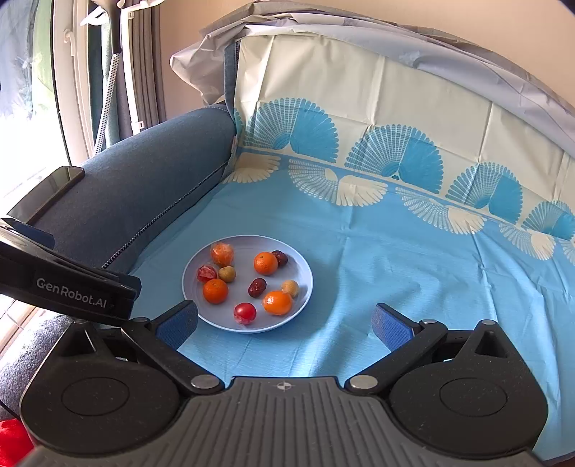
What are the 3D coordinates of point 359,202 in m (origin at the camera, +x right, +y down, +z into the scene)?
(0.177, -0.093, 0.626)

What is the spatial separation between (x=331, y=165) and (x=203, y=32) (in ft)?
1.842

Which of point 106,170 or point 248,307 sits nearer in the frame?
point 248,307

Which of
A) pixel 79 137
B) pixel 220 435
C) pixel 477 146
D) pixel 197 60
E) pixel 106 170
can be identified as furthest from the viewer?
pixel 79 137

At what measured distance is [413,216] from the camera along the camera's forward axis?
0.592 meters

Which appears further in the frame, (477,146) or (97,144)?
(97,144)

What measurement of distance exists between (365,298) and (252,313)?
0.590 feet

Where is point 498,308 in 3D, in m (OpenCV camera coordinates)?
(0.403, 0.128, 0.379)

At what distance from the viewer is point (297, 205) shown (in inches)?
23.74

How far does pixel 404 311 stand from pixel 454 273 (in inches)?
6.59

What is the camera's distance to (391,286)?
42.8cm

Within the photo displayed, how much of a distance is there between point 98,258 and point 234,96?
59.0cm

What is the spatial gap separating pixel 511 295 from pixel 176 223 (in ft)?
2.337

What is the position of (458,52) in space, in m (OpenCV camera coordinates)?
(0.463, -0.505, 0.474)

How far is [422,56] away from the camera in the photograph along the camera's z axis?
49.0cm

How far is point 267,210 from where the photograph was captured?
58.3cm

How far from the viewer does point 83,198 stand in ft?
1.079

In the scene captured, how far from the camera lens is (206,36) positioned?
0.581 meters

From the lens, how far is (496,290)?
0.415 m

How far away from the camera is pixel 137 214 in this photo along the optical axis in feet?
1.388

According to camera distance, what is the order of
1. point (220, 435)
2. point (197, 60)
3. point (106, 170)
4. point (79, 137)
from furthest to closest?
1. point (79, 137)
2. point (197, 60)
3. point (106, 170)
4. point (220, 435)

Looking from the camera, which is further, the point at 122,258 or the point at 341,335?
the point at 122,258

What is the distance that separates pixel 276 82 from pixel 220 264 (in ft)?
1.705
